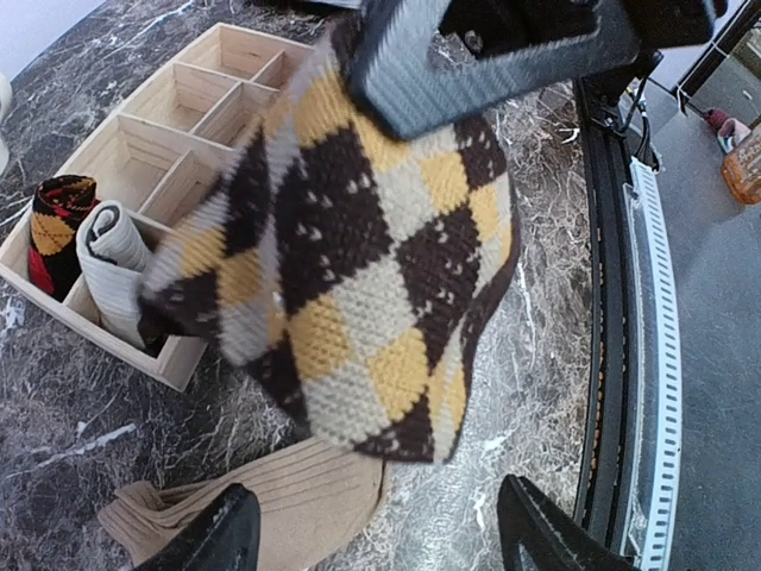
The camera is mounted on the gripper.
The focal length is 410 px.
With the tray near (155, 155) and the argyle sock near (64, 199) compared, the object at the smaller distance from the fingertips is the argyle sock.
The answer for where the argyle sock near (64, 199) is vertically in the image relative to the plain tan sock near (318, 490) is up.
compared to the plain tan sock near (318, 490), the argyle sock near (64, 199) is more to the left in this shot.
